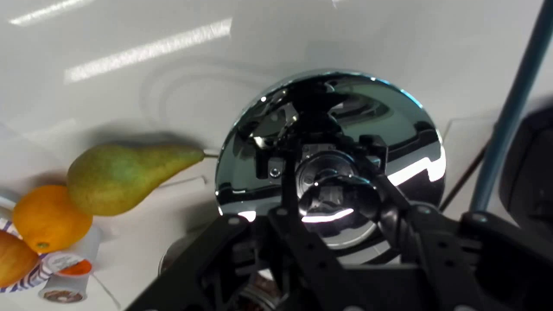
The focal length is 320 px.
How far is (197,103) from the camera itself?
10.89 inches

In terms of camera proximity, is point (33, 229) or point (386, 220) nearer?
point (386, 220)

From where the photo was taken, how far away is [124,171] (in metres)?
0.26

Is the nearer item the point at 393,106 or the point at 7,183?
the point at 393,106

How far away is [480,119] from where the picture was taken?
0.31 metres

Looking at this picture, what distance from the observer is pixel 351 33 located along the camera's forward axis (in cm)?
24.8

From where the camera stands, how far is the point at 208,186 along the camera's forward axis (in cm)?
34.0

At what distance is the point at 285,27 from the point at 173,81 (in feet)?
0.33

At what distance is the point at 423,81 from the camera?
280 mm

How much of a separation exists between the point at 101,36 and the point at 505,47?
322 millimetres

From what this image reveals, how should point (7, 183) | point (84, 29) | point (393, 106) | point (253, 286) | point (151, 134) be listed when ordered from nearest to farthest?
point (393, 106)
point (84, 29)
point (253, 286)
point (151, 134)
point (7, 183)

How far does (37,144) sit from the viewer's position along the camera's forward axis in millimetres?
289

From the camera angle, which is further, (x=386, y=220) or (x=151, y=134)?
(x=151, y=134)

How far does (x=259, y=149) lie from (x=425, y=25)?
0.18 m

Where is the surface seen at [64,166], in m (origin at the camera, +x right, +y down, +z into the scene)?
(-0.207, 0.008, 0.307)

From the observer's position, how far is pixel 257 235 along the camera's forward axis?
0.12 metres

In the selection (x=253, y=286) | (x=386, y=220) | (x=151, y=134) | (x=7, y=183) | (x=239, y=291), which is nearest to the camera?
(x=239, y=291)

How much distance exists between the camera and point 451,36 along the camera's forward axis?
0.26 metres

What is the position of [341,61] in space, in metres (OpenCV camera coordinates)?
(0.052, -0.079, 0.262)

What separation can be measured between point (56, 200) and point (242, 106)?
0.19m

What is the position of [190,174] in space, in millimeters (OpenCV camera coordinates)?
(-90, 17, 327)

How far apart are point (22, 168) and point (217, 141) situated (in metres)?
0.19

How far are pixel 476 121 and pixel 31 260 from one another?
1.590 ft
